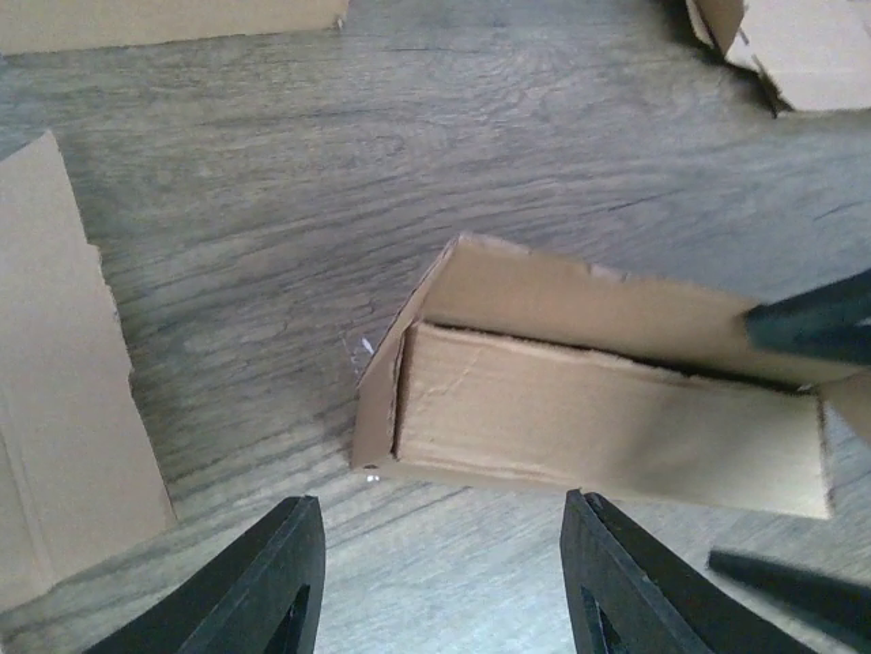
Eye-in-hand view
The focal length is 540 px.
Operator: Hooking the cardboard at [83, 493] and towing it rightward across the picture would take it which way, toward the centre or away from the centre?
(a) away from the centre
(b) toward the centre
Robot: (b)
Operator: If you stood in front of the camera facing into its lens, which hand would be on the side of the cardboard at [83, 493]: left or right?
(a) right
(b) left
Robot: (a)
